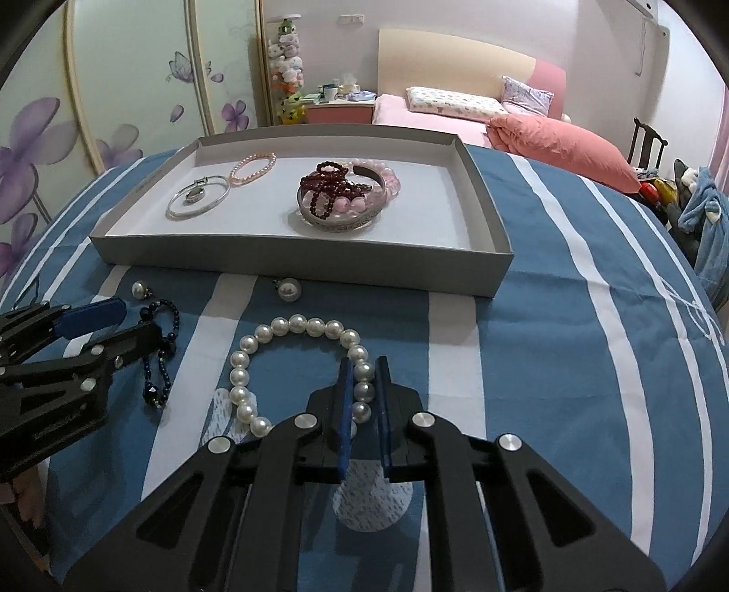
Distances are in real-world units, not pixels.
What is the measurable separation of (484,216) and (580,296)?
9.2cm

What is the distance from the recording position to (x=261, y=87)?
1607 mm

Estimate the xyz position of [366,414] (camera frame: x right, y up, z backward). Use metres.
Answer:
(0.001, -0.050, -0.113)

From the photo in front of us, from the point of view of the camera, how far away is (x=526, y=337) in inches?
5.48

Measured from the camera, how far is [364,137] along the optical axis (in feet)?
0.891

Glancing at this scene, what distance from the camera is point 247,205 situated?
0.218 metres

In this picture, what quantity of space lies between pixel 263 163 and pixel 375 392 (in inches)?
10.63

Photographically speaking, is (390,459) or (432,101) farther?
(432,101)

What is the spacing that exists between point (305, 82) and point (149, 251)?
2188mm

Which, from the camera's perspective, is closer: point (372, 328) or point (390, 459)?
point (390, 459)

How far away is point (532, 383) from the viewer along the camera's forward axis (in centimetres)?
12.1

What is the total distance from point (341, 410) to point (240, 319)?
0.301 ft

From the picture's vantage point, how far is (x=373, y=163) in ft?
0.869

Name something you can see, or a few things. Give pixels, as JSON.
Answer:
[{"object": "white pearl bracelet", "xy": [292, 365]}]

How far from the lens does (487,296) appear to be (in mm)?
156

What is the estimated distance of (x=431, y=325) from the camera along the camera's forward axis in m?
0.145

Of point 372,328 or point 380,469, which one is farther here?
point 372,328

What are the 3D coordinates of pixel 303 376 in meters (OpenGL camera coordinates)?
(-0.028, -0.037, -0.126)
